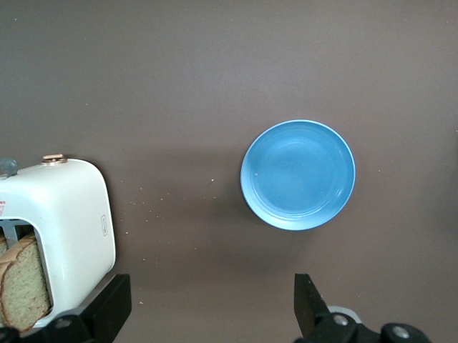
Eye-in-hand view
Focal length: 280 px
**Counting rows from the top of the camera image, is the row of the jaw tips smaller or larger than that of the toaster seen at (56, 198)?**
Larger

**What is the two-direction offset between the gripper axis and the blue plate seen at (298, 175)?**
Right 13.0 cm; up 3.1 cm

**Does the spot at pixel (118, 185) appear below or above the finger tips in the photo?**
Above

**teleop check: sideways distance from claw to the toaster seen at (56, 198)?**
Left 22.9 cm

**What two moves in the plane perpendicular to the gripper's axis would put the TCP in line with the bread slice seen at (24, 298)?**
Left 26.3 cm; down 11.9 cm

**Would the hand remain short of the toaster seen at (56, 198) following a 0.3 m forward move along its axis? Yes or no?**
No

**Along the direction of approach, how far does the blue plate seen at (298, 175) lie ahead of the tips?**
About 34.2 cm

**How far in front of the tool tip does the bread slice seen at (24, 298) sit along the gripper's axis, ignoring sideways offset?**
About 18.9 cm

